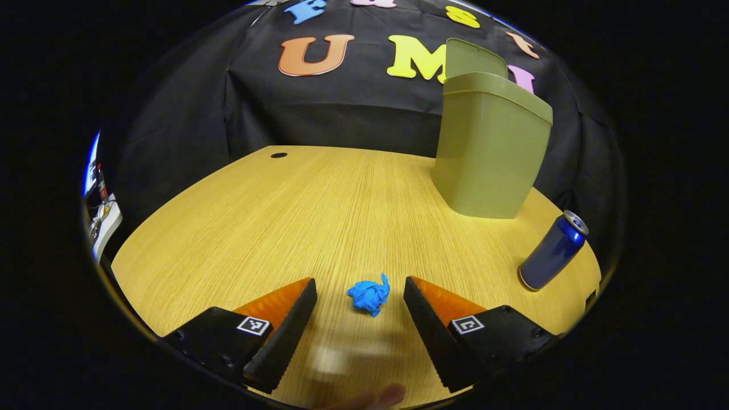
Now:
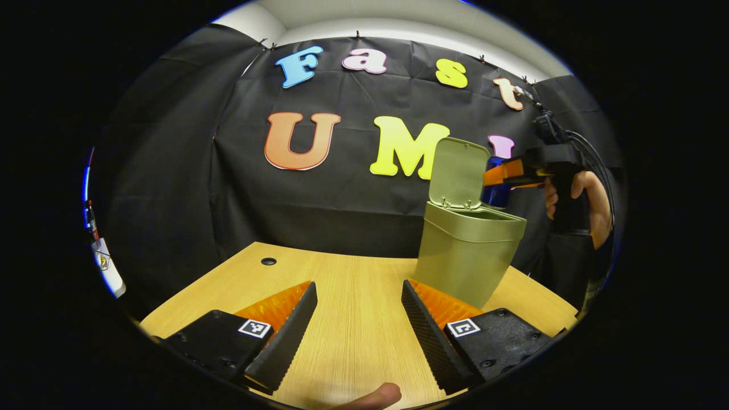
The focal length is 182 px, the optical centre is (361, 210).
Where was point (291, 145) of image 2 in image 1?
[305, 58]
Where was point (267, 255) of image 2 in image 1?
[278, 152]
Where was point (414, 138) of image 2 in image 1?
[431, 52]
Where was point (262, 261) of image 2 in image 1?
[272, 156]
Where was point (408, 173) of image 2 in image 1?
[427, 77]
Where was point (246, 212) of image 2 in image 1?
[260, 121]
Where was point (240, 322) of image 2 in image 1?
on the gripper
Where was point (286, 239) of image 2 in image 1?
[300, 136]
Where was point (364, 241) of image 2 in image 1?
[382, 139]
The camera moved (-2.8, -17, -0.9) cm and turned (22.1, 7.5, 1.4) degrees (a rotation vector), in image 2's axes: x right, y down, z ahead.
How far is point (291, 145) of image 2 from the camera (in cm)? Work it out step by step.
Same point in image 1: (305, 58)
Lens distortion: too large to triangulate
Estimated depth ≈ 61.5 cm
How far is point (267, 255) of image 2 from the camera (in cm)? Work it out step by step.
Same point in image 1: (278, 152)
Lens distortion: too large to triangulate
Estimated depth ≈ 53.8 cm
